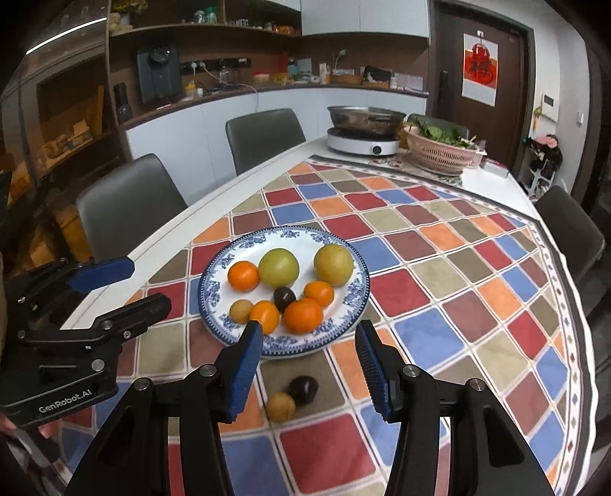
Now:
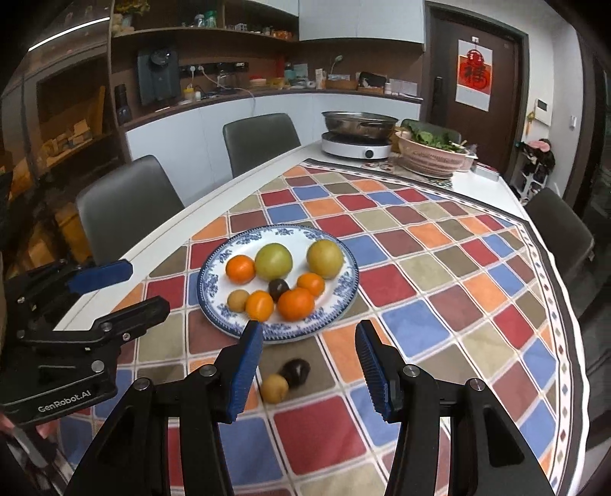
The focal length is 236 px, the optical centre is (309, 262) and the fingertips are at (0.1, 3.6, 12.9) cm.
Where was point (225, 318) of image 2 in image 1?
[228, 329]
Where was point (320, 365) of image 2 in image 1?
[329, 382]
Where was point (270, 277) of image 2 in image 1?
[275, 285]
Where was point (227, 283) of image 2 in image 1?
[229, 291]
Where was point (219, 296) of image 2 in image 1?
[220, 306]
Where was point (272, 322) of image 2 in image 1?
[277, 335]
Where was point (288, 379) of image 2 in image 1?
[295, 397]
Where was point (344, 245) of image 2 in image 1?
[353, 248]
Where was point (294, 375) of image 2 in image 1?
[302, 393]
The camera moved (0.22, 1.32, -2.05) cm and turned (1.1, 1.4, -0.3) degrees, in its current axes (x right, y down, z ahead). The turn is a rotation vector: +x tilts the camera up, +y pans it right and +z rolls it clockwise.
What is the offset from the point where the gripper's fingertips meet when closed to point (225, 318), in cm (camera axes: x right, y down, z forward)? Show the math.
Match in image 1: (228, 329)
Lens distortion: too large to triangulate
Estimated depth ≈ 25.5 cm
Right of the camera ≈ -9.7 cm
Down from the camera ≈ 6.4 cm
Offset = (right, down, depth) − fingertips = (-9.7, 6.4, 25.5) − (0.1, 3.6, 12.9) = (-9.8, 2.8, 12.6) cm
Would closing now pinch that exact spot? no
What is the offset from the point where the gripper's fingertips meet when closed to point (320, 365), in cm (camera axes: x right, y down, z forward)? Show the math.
Match in image 1: (329, 382)
Lens distortion: too large to triangulate
Estimated depth ≈ 22.5 cm
Right of the camera ≈ 1.2 cm
Down from the camera ≈ 10.5 cm
Offset = (right, down, depth) − fingertips = (1.2, 10.5, 22.5) − (0.1, 3.6, 12.9) = (1.1, 6.9, 9.6) cm
Would closing now pinch that exact spot? no
